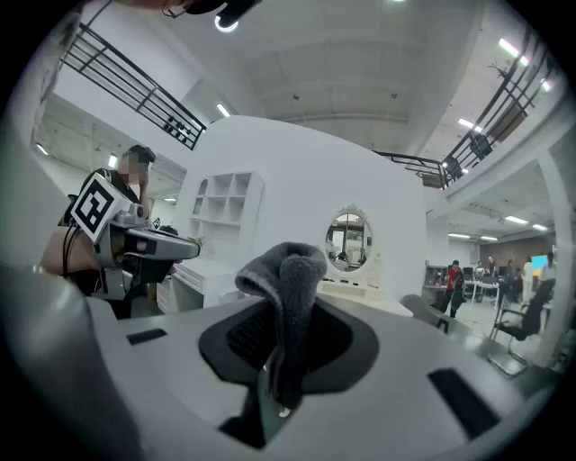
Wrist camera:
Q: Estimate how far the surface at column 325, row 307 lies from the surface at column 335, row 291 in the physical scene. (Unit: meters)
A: roughly 1.181 m
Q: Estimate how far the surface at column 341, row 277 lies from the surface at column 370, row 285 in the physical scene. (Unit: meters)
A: roughly 0.272 m
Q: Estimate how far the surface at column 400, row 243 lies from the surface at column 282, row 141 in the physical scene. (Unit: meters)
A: roughly 1.917 m
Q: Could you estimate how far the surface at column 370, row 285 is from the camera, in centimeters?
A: 104.8 cm or so.
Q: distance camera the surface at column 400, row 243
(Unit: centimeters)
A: 104.0 cm, roughly.
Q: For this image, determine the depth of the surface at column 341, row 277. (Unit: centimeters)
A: It's 114.9 cm away.
